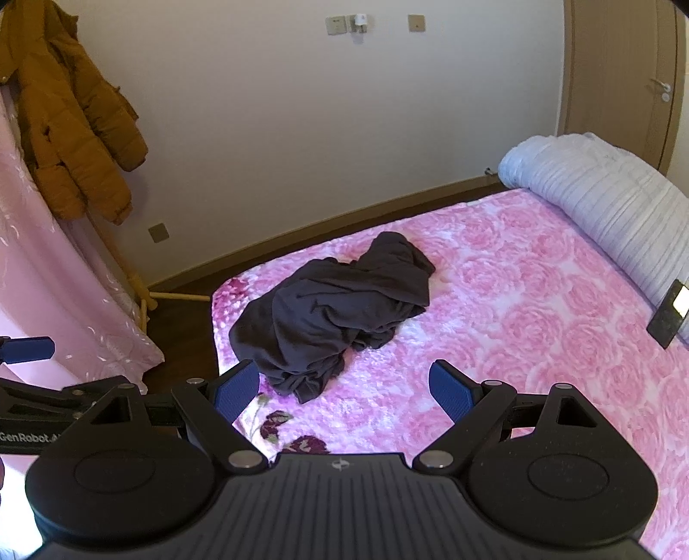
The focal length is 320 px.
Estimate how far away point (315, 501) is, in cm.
4.6
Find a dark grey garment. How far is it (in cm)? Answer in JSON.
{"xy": [331, 305], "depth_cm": 50.4}
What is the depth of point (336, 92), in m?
1.20
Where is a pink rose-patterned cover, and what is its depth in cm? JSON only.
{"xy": [517, 301], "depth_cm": 56.1}
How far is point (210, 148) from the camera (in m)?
1.20
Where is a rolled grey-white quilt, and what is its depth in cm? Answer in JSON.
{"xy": [603, 194], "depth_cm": 56.5}
